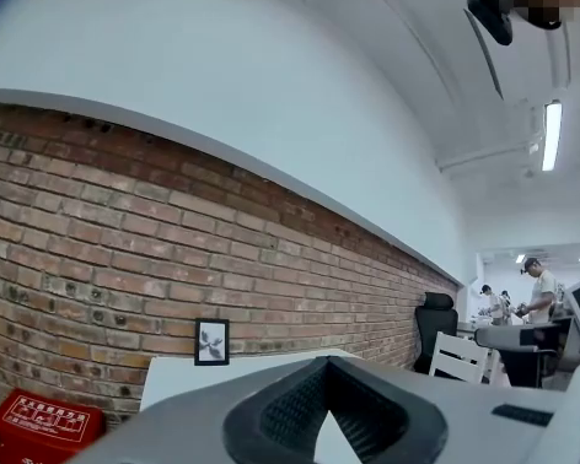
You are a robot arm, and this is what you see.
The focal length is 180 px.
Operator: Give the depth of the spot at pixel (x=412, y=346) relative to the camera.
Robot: 122.1 cm
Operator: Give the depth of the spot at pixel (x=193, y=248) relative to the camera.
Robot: 60.3 cm
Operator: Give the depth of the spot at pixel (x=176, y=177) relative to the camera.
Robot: 61.0 cm
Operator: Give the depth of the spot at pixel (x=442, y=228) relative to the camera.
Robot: 165.6 cm
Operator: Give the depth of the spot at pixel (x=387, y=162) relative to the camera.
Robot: 110.9 cm
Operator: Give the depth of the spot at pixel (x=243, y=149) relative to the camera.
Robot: 60.0 cm
